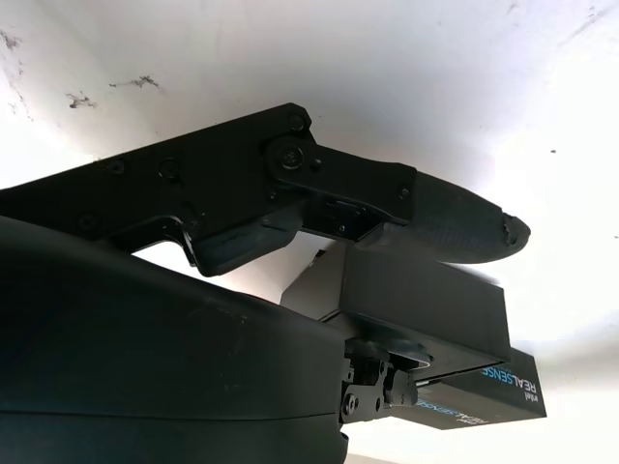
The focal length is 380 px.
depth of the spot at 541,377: 29.4 cm
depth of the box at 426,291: 16.1 cm
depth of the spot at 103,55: 11.9 cm
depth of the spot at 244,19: 10.5 cm
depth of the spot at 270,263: 20.5 cm
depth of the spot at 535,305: 20.7 cm
